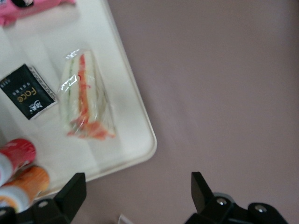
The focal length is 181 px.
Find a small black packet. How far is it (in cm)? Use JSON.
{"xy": [28, 98], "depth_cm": 27.6}
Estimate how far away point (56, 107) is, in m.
0.309
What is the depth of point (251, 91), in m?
0.334
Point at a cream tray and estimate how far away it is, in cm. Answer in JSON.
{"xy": [135, 116], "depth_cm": 32.3}
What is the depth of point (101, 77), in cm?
30.8
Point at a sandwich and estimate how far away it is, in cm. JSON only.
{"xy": [84, 98], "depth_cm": 23.2}
